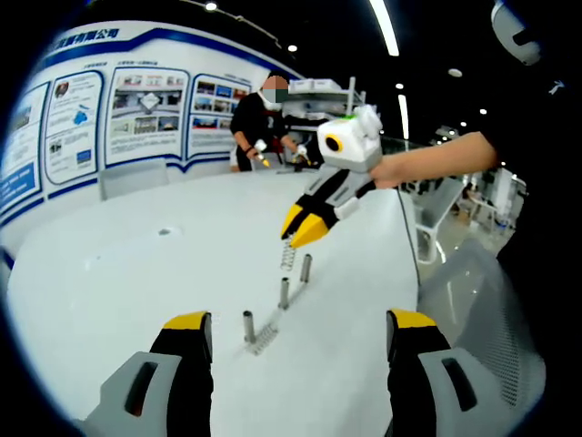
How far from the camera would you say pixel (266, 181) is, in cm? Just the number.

111.9

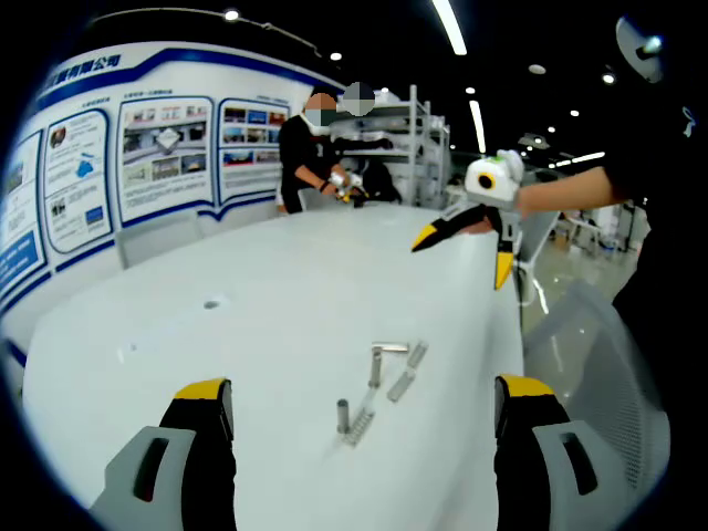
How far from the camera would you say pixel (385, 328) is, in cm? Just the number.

40.9

